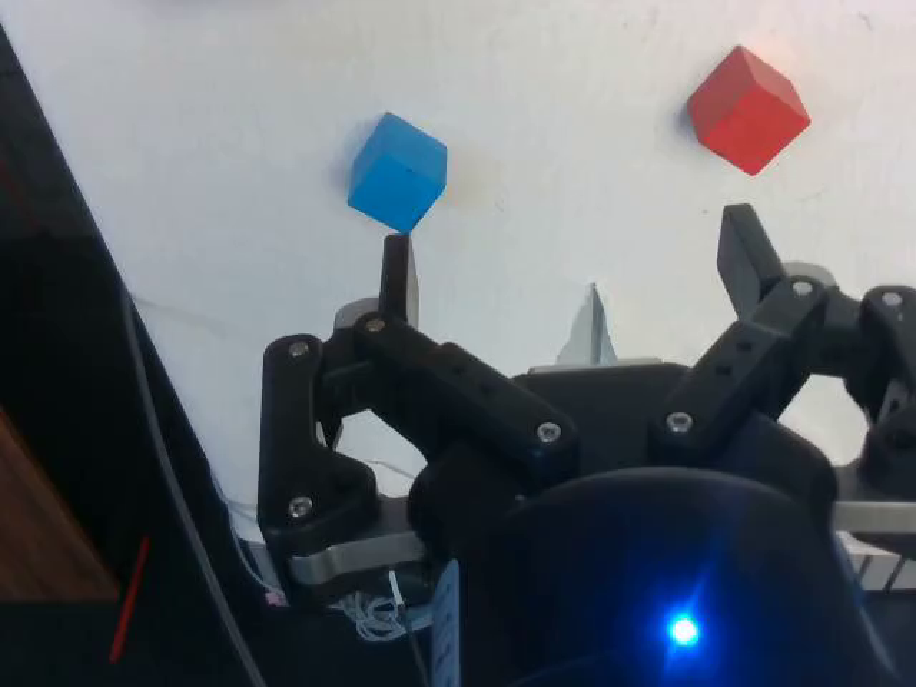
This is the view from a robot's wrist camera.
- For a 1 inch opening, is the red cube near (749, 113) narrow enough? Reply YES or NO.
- NO
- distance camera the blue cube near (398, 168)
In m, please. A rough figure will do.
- 0.56 meters or so.
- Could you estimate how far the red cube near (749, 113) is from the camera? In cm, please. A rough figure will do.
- Looks like 53 centimeters.
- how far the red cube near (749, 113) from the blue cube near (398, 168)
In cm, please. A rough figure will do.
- approx 22 centimeters
